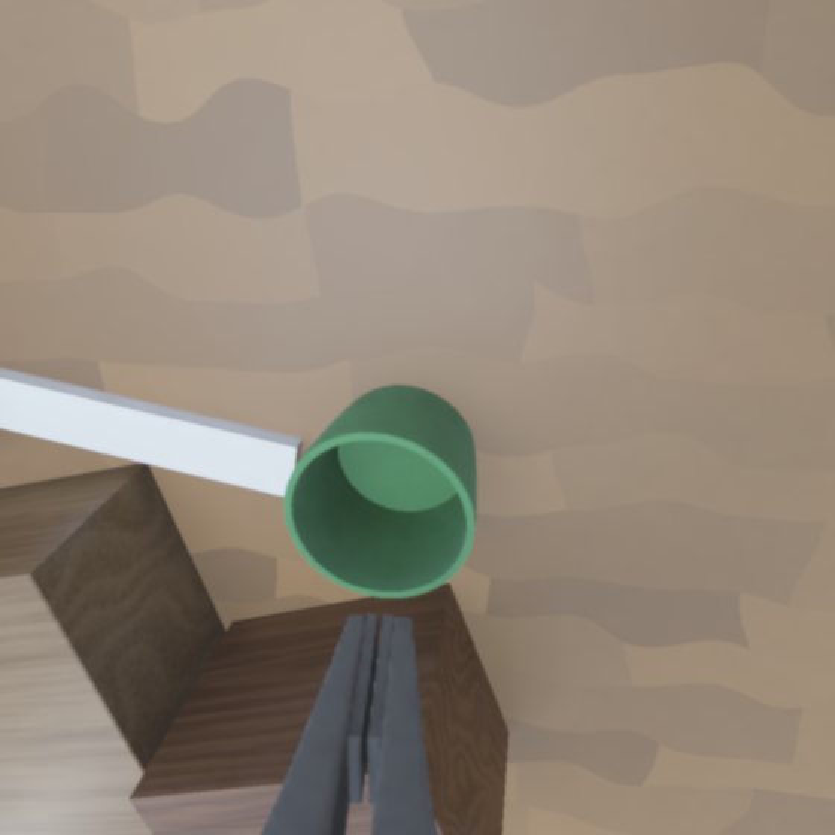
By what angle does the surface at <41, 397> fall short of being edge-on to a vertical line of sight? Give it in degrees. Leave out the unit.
89
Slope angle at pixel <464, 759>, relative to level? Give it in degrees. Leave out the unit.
90
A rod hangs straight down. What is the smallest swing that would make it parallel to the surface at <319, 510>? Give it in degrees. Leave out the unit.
5
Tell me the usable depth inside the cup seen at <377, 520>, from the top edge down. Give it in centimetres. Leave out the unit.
4
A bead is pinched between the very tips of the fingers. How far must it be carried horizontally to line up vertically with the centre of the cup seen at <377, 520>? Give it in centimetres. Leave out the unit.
1
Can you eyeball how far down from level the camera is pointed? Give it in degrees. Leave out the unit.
63
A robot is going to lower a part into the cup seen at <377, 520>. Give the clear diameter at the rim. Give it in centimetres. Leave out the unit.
5
